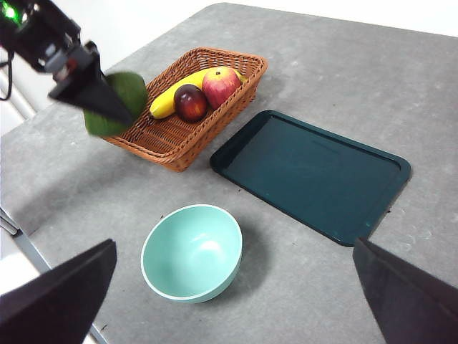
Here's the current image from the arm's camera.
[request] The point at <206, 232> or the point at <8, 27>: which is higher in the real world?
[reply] the point at <8, 27>
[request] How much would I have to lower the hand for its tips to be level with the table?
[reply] 0.267 m
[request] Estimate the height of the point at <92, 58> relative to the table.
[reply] 0.219 m
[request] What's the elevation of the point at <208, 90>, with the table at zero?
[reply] 0.061 m
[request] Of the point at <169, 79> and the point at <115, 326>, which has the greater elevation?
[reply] the point at <169, 79>
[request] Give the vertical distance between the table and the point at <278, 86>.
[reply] 0.000 m
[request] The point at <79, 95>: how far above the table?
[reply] 0.191 m
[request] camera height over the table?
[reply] 0.377 m
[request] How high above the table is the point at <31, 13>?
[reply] 0.278 m
